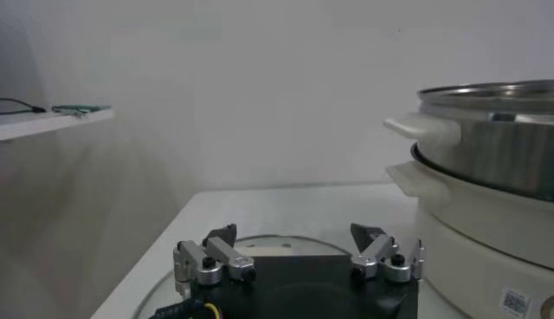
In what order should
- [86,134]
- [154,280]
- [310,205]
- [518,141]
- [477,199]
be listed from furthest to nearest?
1. [86,134]
2. [310,205]
3. [154,280]
4. [477,199]
5. [518,141]

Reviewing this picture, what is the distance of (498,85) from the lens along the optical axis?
40.1cm

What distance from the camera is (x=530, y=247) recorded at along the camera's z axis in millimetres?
221

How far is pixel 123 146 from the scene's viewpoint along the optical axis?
0.668 meters

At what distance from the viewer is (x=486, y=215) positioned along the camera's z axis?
0.243 metres

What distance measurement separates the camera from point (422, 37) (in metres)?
0.567

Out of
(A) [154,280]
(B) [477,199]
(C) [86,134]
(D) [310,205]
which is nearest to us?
(B) [477,199]

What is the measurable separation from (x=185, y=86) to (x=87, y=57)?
221mm

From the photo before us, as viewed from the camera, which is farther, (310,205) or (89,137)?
(89,137)

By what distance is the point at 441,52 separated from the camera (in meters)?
0.573

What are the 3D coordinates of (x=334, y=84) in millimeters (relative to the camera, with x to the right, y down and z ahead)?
(116, -164, 602)

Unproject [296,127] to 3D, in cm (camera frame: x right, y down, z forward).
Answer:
(3.7, -7.6, 63.4)

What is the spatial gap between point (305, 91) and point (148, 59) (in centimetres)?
34.5

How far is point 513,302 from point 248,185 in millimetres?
521

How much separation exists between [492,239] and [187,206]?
0.515m

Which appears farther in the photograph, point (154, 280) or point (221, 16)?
point (221, 16)

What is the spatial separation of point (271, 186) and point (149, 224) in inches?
13.13

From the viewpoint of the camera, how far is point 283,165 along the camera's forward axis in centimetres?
66.0

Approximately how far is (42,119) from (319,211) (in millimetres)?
472

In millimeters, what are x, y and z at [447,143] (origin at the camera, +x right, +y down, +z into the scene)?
(153, -17, 259)

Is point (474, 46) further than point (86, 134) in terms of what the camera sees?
No

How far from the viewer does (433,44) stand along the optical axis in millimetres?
570

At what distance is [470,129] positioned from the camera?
24.1cm
